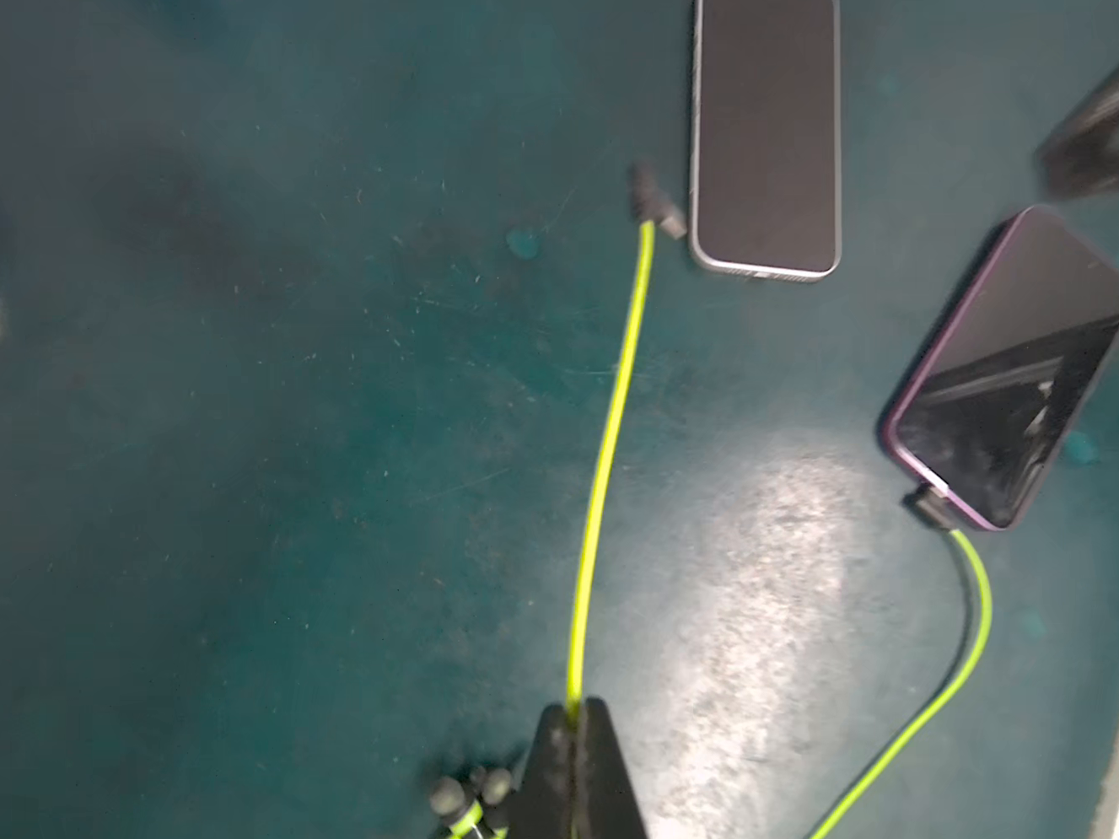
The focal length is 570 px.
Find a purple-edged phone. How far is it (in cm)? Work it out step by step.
Location: (1014, 371)
Edges: (936, 326), (1079, 408)
Apparent size = √((1079 − 936)² + (408 − 326)²) = 165 px
Real size ≈ 7.9 cm
Depth = focal length × real size ÷ apparent size = 570 × 7.9 ÷ 165 = 27.3 cm
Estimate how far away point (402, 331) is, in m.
0.241
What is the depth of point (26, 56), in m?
0.238
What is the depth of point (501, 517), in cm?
23.5
